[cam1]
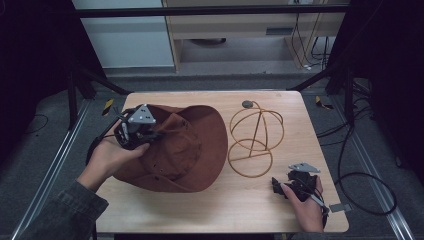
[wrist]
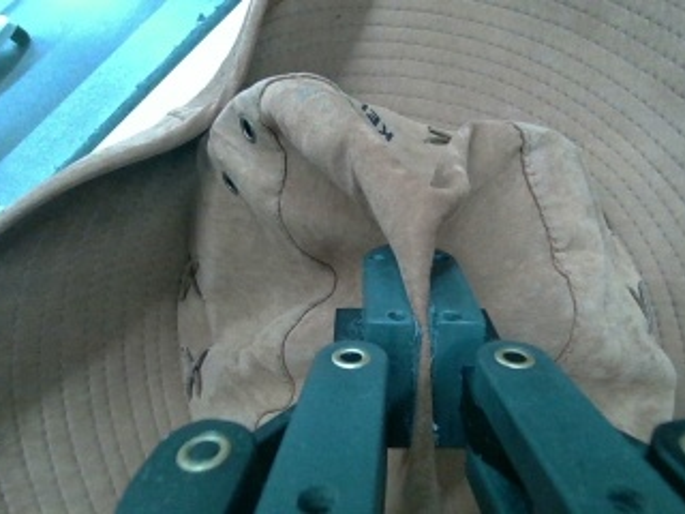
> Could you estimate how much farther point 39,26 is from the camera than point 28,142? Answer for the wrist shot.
About 0.7 ft.
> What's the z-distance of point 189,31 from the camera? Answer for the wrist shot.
That's 4.9 ft.
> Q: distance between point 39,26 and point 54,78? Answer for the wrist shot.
Around 0.9 ft.
